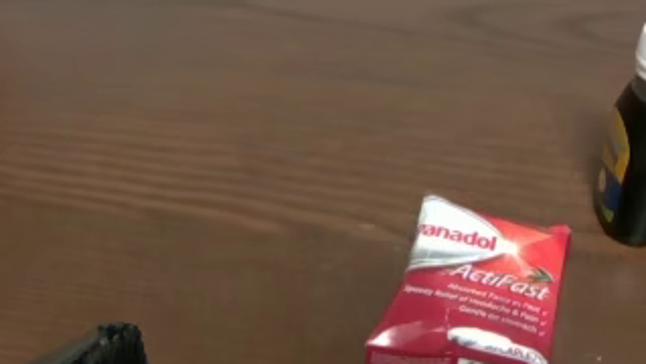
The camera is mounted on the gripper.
Prompt: which of the point at (365, 148) and the point at (298, 326) does the camera see from farther away
Response: the point at (365, 148)

Prompt: Is the point at (464, 83) in excess of 30 cm from the lens?
Response: yes

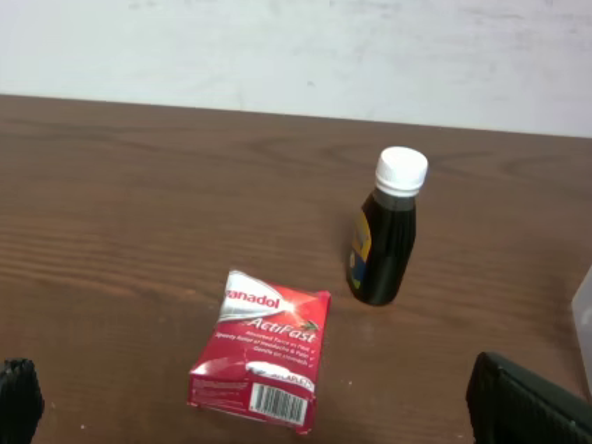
Prompt: which of the point at (284, 335) and the point at (377, 245) does the camera see from farther away
Response: the point at (377, 245)

Prompt: Is the point at (395, 416) in excess of 10 cm from the lens?
Response: yes

